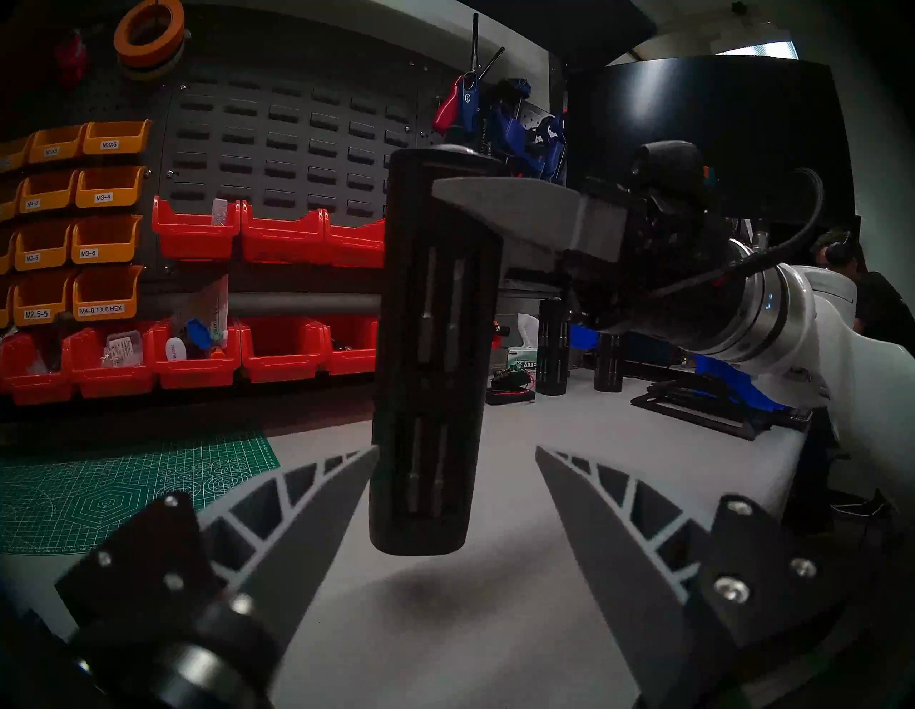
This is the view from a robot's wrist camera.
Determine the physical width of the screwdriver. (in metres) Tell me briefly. My estimate is 0.054 meters.
